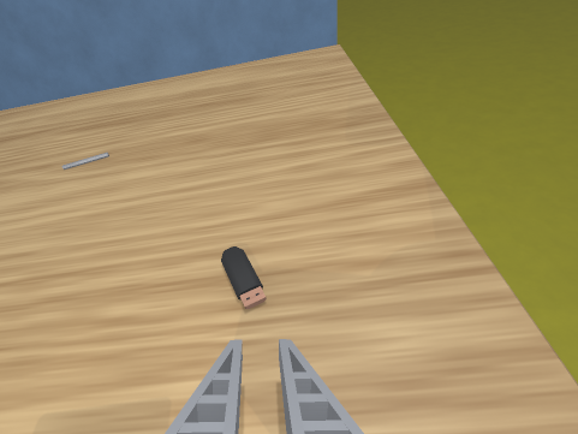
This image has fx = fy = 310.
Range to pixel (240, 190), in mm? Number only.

275

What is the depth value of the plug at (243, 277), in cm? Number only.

19.5

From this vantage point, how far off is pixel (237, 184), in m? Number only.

0.282

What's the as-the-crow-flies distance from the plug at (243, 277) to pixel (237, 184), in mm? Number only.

112

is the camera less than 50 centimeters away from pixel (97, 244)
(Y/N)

Y

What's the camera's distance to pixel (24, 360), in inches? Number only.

6.9

